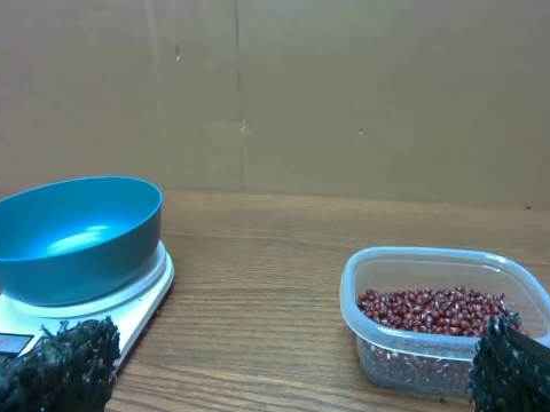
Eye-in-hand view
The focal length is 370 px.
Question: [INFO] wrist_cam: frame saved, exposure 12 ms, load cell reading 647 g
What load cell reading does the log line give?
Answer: The load cell reading is 647 g.

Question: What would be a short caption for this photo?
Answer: Robot gripper facing a bowl and beans

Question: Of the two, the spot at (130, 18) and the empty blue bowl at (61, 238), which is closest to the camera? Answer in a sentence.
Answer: In the depth comparison of the spot at (130, 18) and the empty blue bowl at (61, 238), the closer one is the empty blue bowl at (61, 238).

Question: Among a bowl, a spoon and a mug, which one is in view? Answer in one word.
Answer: Bowl

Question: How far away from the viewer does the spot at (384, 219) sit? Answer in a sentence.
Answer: The spot at (384, 219) lies at roughly 547 millimeters from the camera.

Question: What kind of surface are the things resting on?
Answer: A wood-grain tabletop

